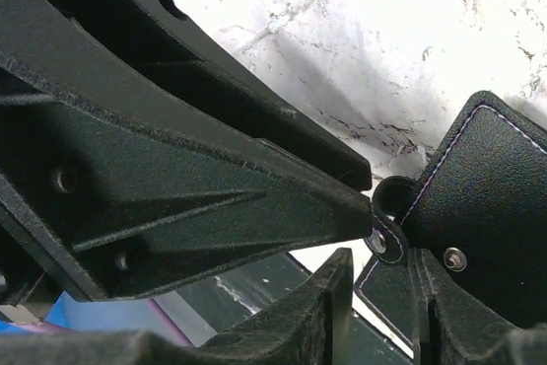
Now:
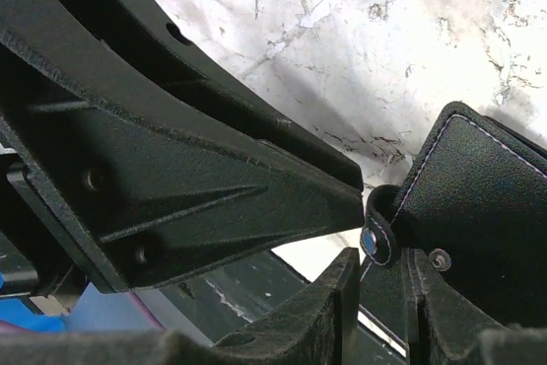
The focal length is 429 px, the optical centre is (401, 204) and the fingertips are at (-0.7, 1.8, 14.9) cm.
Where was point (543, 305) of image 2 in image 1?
out of view
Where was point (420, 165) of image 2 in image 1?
[440, 158]
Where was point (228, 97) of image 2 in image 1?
[226, 81]
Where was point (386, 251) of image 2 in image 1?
[396, 248]
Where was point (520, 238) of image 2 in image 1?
[543, 248]
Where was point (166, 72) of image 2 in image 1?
[156, 51]
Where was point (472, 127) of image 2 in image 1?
[500, 120]
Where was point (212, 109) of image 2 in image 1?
[207, 95]
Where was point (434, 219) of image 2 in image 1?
[450, 216]
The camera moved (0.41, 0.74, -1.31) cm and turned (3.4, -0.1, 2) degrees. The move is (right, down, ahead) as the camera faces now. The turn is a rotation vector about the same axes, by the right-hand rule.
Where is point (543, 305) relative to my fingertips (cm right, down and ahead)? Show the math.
In image 1: out of view, so can't triangulate
Depth by eye ≈ 14.1 cm
Right of the camera = (x - centre x) * depth / focal length = (543 - 401) * 14.1 / 429 = 4.7 cm
Down from the camera = (y - centre y) * depth / focal length = (305 - 204) * 14.1 / 429 = 3.3 cm
Offset = (right, down, depth) - fingertips = (4.7, 3.3, 14.1) - (-0.7, 1.8, 14.9) = (5.4, 1.5, -0.8) cm
If I closed now, would that point be between the fingertips? no
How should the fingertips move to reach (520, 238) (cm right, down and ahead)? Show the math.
In image 1: (543, 248)
Lens distortion: small
Corrected for the turn = (543, 248) rotated by (-3.4, 0.1, -2) degrees = (547, 269)
Disparity in y = 269 - 238 = 31 px
Pixels from centre = 269 - 204 = 65 px
Depth = (focal length * move down - pixels from centre * move ahead) / disparity = (429 * 0.74 - 65 * (-1.31)) / 31 = (317.46 - (-85.15)) / 31 = 402.61 / 31 = 13.0 cm
Right of the camera = (x - centre x) * depth / focal length = (520 - 401) * 13.0 / 429 = 3.6 cm
Down from the camera = (y - centre y) * depth / focal length = (238 - 204) * 13.0 / 429 = 1.0 cm
Offset = (right, down, depth) - fingertips = (3.6, 1.0, 13.0) - (-0.7, 1.8, 14.9) = (4.3, -0.8, -1.9) cm
If I closed now, would that point be between the fingertips? no
